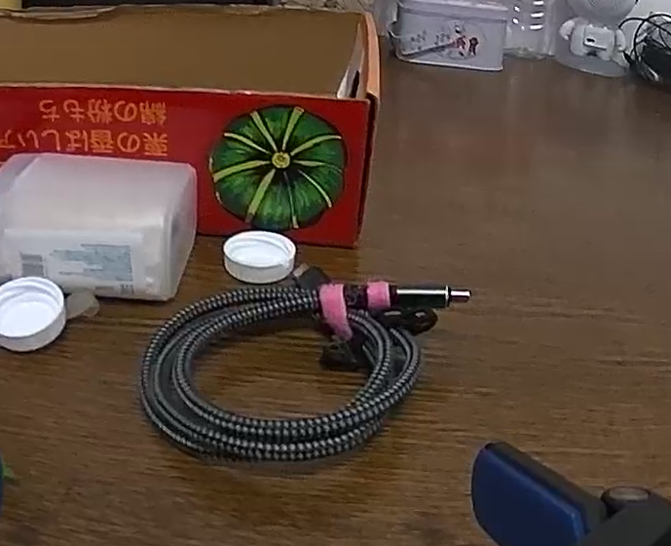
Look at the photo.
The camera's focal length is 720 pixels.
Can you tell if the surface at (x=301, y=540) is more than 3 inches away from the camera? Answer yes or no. yes
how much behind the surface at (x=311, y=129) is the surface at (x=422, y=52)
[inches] 14.4
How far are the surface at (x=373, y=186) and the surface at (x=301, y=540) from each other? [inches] 9.6
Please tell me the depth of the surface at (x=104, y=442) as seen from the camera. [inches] 8.2
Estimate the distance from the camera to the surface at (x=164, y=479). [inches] 7.8
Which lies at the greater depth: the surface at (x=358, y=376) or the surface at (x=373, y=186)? surface at (x=373, y=186)
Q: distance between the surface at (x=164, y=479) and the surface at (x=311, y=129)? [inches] 6.3
